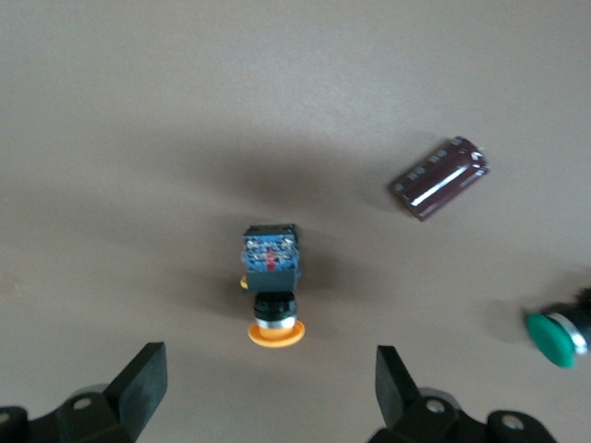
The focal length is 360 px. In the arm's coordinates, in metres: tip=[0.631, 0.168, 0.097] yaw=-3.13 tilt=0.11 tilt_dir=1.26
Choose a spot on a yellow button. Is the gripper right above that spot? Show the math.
Yellow button: pixel (272, 291)
Going straight down, the gripper lands at: (283, 291)
Gap right in the picture: about -0.007 m
Gap up in the picture: about 0.000 m
Picture right, in the arm's axes = (cos(yaw), sin(yaw)) = (cos(-3.13), sin(-3.13)) = (-1.000, -0.012)
Picture up, in the arm's axes = (-sin(yaw), cos(yaw)) = (0.012, -1.000)
Move = gap right * picture right + gap up * picture up = -0.007 * (-1.000, -0.012) + 0.000 * (0.012, -1.000) = (0.007, 0.000) m
New position = tip + move = (0.631, 0.168) + (0.007, 0.000) = (0.638, 0.168) m
Length of the move = sqrt(0.007^2 + 0.000^2) = 0.007 m
Lined up (within 0.02 m)? 0.007 < 0.02, so yes
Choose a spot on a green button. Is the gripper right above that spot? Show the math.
Green button: pixel (554, 337)
Going straight down, the gripper lands at: (283, 291)
Gap right in the picture: about 0.183 m
Gap up in the picture: about -0.035 m
Picture right, in the arm's axes = (cos(yaw), sin(yaw)) = (cos(-3.13), sin(-3.13)) = (-1.000, -0.012)
Picture up, in the arm's axes = (-sin(yaw), cos(yaw)) = (0.012, -1.000)
Move = gap right * picture right + gap up * picture up = 0.183 * (-1.000, -0.012) + (-0.035) * (0.012, -1.000) = (-0.183, 0.033) m
New position = tip + move = (0.631, 0.168) + (-0.183, 0.033) = (0.448, 0.201) m
Length of the move = sqrt((-0.183)^2 + 0.033^2) = 0.186 m
Lined up (within 0.02 m)? 0.186 >= 0.02, so no
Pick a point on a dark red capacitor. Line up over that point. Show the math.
Dark red capacitor: pixel (440, 178)
Going straight down, the gripper lands at: (283, 291)
Gap right in the picture: about 0.097 m
Gap up in the picture: about 0.072 m
Picture right, in the arm's axes = (cos(yaw), sin(yaw)) = (cos(-3.13), sin(-3.13)) = (-1.000, -0.012)
Picture up, in the arm's axes = (-sin(yaw), cos(yaw)) = (0.012, -1.000)
Move = gap right * picture right + gap up * picture up = 0.097 * (-1.000, -0.012) + 0.072 * (0.012, -1.000) = (-0.096, -0.073) m
New position = tip + move = (0.631, 0.168) + (-0.096, -0.073) = (0.535, 0.095) m
Length of the move = sqrt((-0.096)^2 + (-0.073)^2) = 0.121 m
Lined up before the move (within 0.02 m)? 0.121 >= 0.02, so no
